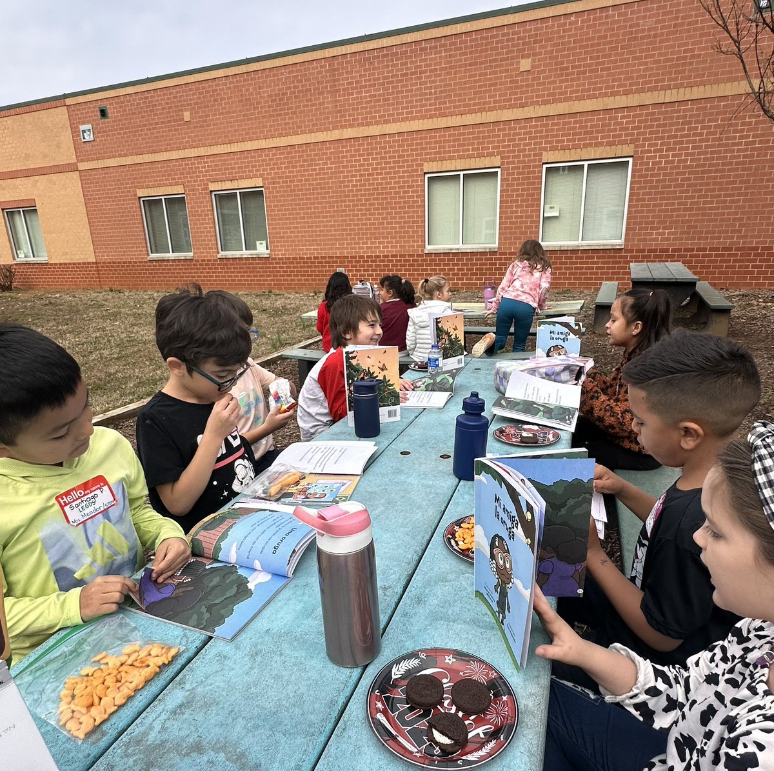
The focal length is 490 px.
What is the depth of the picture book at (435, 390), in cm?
285.2
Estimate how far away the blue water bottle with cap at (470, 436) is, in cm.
175.8
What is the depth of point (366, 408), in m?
2.22
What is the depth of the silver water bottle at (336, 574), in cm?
92.8
